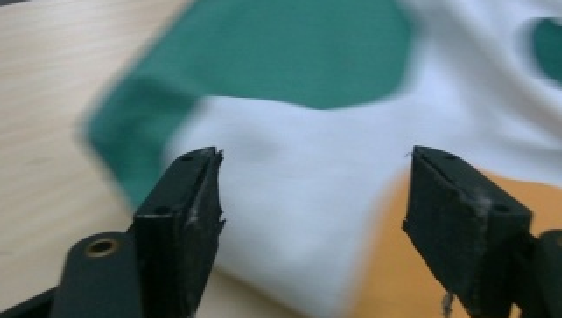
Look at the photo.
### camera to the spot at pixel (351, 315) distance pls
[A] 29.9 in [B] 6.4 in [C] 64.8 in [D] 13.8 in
B

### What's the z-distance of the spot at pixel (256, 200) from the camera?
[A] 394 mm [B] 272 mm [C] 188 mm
C

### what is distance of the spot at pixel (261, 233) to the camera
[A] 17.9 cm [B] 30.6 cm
A

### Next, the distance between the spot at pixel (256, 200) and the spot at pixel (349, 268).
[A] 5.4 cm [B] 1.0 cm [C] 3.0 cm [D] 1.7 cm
A

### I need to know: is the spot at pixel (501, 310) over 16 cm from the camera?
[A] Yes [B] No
B

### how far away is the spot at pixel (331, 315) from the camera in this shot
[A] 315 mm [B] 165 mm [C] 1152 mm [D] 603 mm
B

